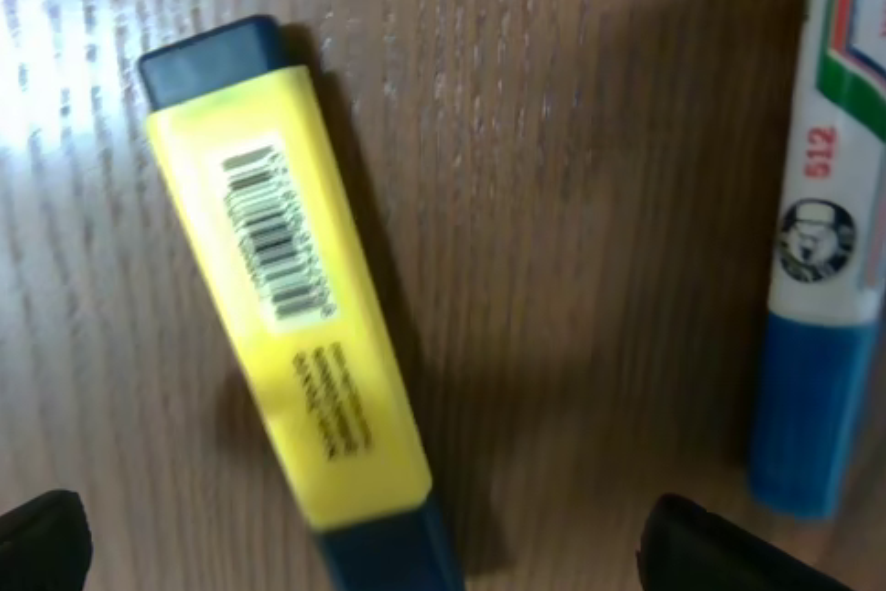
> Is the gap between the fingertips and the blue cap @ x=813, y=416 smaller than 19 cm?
yep
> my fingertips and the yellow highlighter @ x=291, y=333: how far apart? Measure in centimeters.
about 3.2 cm
